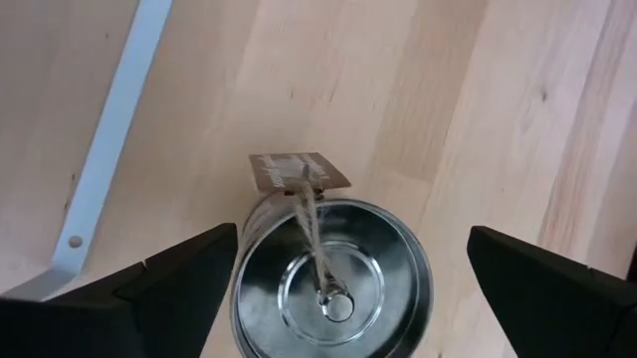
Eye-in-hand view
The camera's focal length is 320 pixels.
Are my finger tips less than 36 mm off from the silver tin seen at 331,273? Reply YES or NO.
YES
